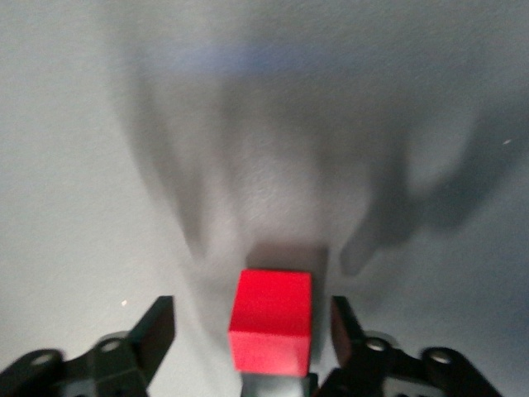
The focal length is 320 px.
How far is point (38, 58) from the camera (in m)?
0.119
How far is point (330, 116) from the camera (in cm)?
11.9
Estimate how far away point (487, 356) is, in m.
0.183
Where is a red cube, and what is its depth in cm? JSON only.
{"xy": [269, 331], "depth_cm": 13.3}
